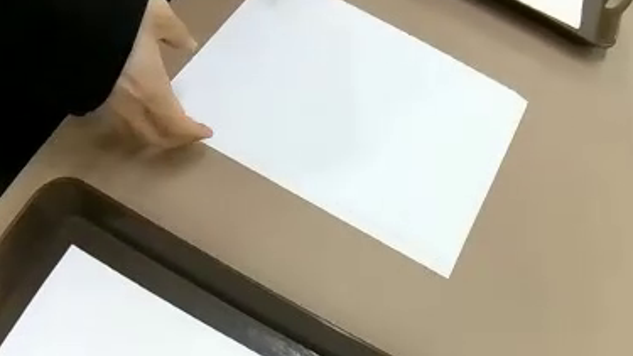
If the dark brown rectangular handled tray near [70, 213] were knocked straight sideways toward the farther of the photo's left and right edges, which edge would it head for, right or left?
Right.
What sign is the dark brown rectangular handled tray near [70, 213]'s horizontal offset from centre if leftward counts as positive, negative or positive?
Positive.
